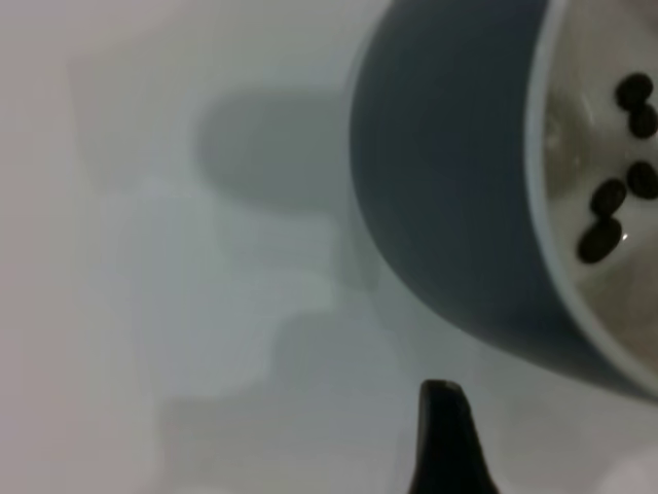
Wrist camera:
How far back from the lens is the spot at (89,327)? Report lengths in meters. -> 0.156 meters
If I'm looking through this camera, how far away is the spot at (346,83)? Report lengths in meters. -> 0.155 meters
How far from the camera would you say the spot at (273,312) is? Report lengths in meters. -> 0.162 meters
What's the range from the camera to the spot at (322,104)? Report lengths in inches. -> 6.1 inches
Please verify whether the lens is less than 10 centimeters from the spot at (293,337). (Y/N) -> N
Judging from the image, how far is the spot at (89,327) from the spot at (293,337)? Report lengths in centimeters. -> 5.1 centimeters
